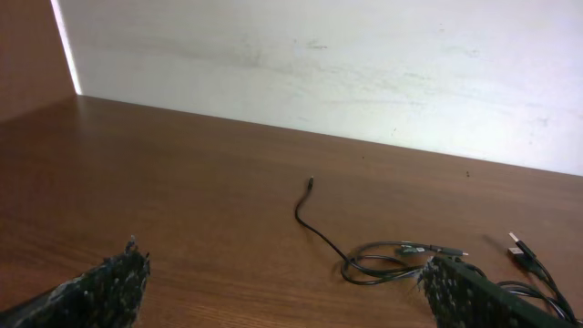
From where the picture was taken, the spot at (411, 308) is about 28.5 cm away.
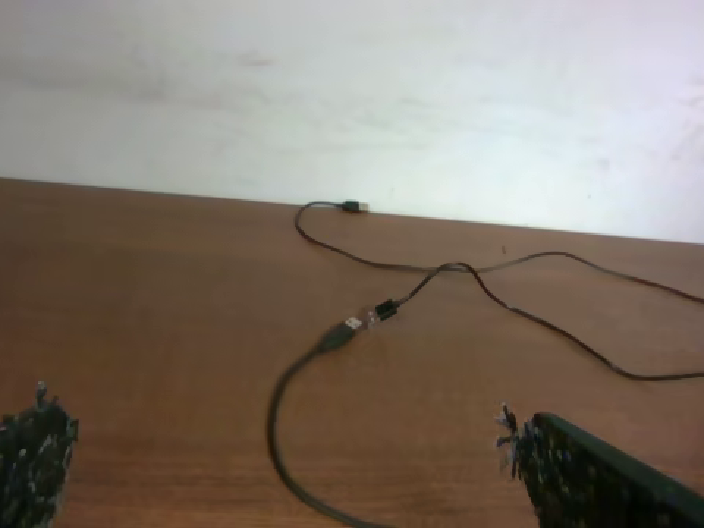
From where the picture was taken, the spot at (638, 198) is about 67.5 cm away.
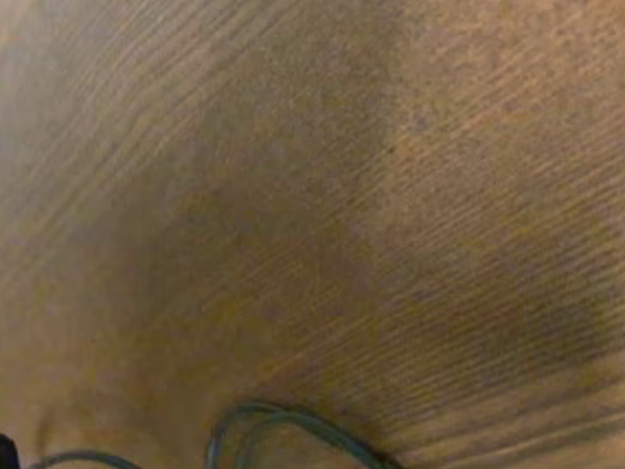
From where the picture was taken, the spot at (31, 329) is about 35.1 cm away.
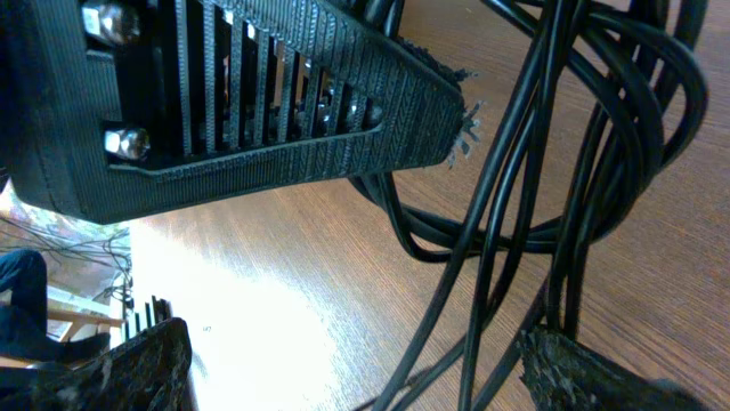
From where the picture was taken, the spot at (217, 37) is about 6.8 cm away.
